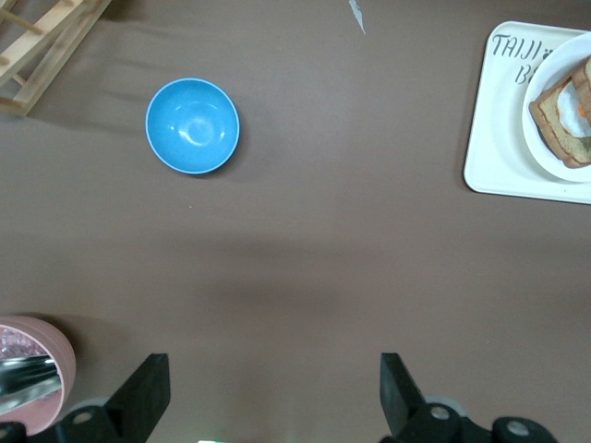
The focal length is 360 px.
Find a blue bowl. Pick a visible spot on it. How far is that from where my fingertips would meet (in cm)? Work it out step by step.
Where the fingertips would meet: at (276, 360), depth ≈ 16.4 cm
Blue bowl: at (191, 117), depth ≈ 54.9 cm
Ahead = object depth − fingertip depth = 54.9 − 16.4 = 38.5 cm
Right of the fingertips ≈ -15.5 cm
Down from the fingertips ≈ -22.9 cm
Straight-line distance = √(ahead² + right² + down²) = √(38.5² + (-15.5)² + (-22.9)²) = 47.4 cm
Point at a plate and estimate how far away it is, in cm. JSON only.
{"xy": [571, 53], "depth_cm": 54.2}
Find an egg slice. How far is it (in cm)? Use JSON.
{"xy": [573, 122], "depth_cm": 55.0}
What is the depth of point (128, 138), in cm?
56.5
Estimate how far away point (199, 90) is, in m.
0.53
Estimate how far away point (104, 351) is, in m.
0.62
